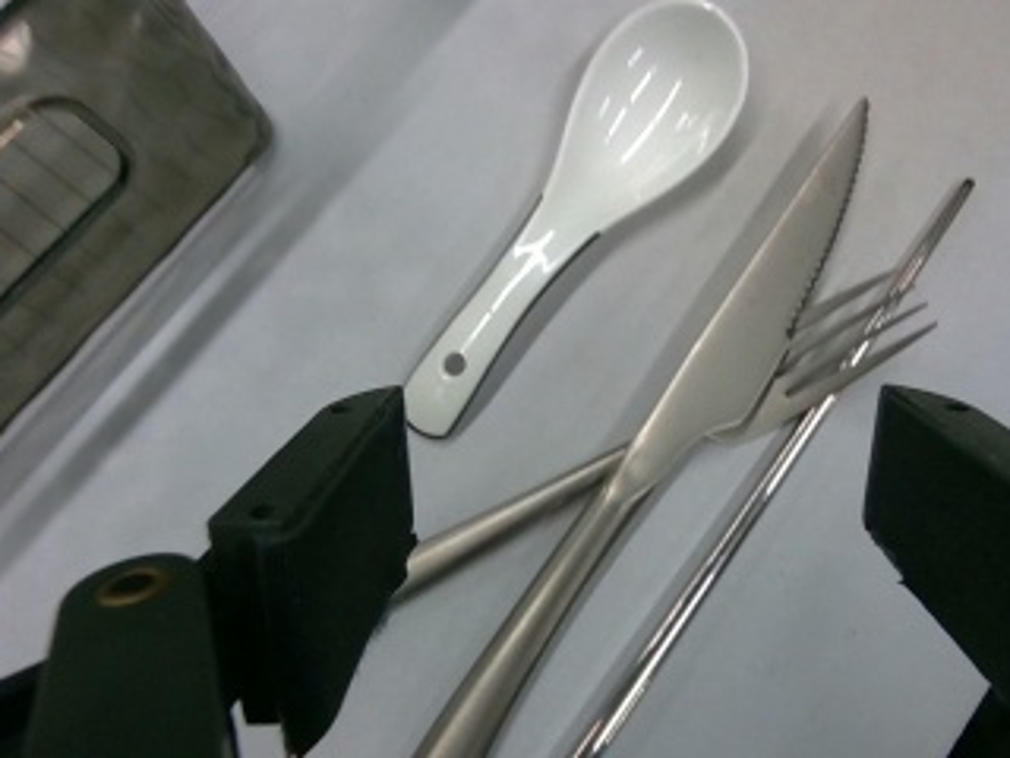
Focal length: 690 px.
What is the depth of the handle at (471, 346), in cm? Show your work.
Physical size ≈ 7.0 cm
Opposite edges: (415, 425), (569, 213)
Size in pixels = √((569 − 415)² + (425 − 213)²) = 262 px
Distance = focal length × physical size ÷ size in pixels = 690 × 7.0 ÷ 262 = 18.4 cm
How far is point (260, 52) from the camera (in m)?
0.20
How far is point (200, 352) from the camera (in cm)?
18.3
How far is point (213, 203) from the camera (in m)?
0.19
